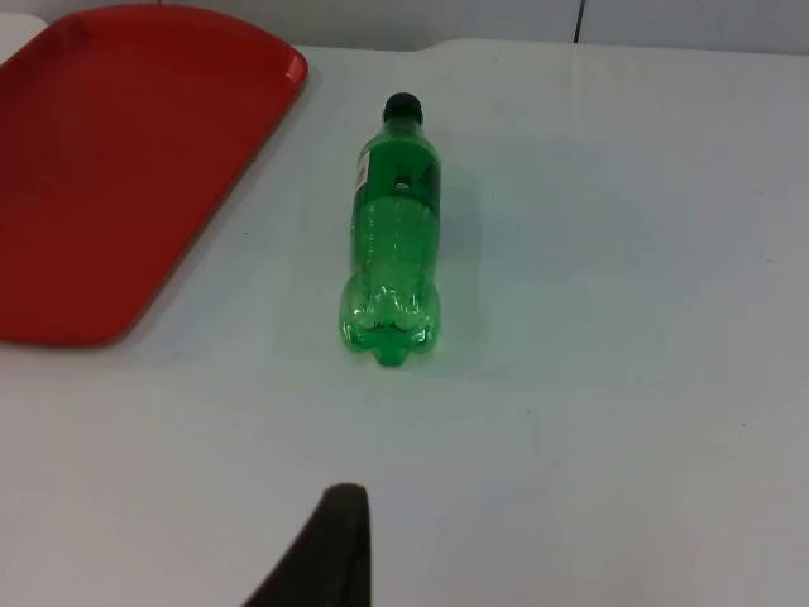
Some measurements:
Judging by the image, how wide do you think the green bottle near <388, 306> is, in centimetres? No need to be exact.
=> 6 cm
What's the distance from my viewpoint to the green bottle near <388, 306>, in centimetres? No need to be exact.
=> 45 cm
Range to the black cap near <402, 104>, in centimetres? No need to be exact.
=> 60 cm
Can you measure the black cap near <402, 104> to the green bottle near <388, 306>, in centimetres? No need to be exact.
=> 22 cm
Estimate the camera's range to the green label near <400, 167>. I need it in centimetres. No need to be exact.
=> 52 cm
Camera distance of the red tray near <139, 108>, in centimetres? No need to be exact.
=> 66 cm
